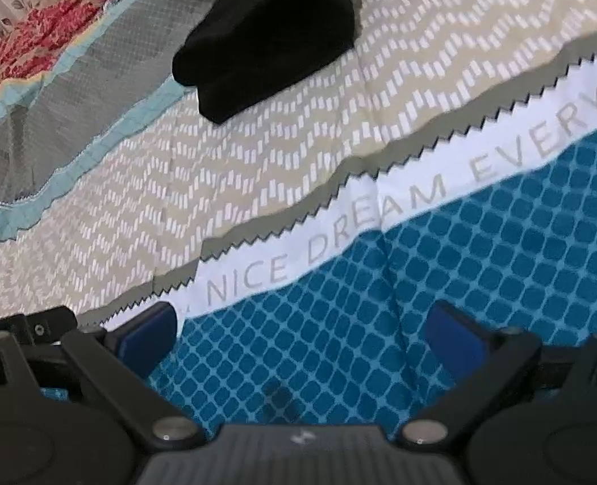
<question>The patterned bedsheet at pixel (564, 240) is further than the spot at pixel (158, 411) by how much? Don't guess: give "none" if it isn't shown.</question>
<answer>9.3 cm</answer>
<question>how far away is the spot at pixel (202, 141) from the camera in this shot</question>
<answer>41.9 cm</answer>
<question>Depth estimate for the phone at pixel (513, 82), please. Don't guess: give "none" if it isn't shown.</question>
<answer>none</answer>
